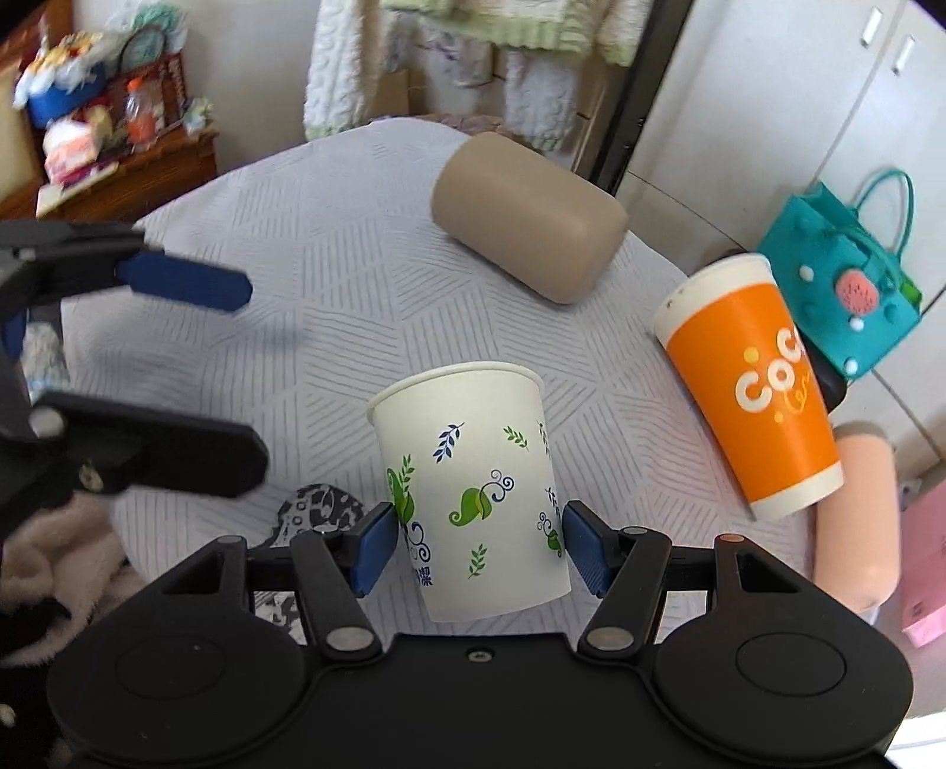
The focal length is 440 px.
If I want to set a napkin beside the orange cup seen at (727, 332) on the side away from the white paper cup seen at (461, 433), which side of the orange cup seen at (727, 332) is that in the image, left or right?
right

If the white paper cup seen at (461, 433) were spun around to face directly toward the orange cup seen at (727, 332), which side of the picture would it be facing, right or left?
right

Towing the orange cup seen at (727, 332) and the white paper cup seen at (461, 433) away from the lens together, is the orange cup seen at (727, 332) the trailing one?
no

